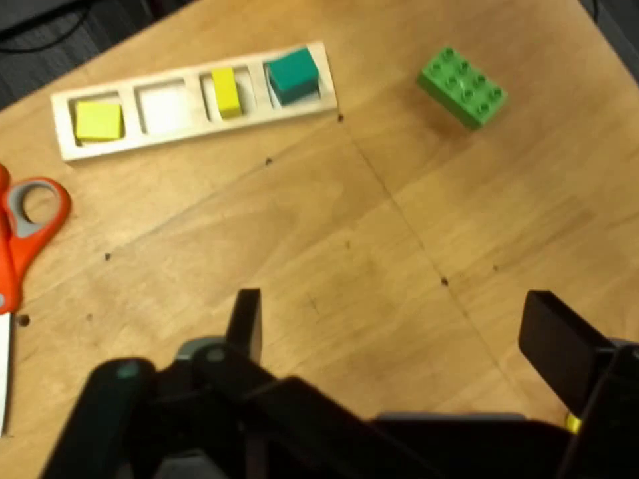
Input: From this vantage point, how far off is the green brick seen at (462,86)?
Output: Approximately 0.380 metres.
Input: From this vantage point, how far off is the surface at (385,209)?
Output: Approximately 0.386 metres.
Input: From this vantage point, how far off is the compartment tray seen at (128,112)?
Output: Approximately 0.368 metres.
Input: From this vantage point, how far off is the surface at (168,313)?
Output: Approximately 0.364 metres.
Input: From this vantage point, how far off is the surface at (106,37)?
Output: Approximately 1.243 metres.
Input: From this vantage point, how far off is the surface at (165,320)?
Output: Approximately 0.363 metres.
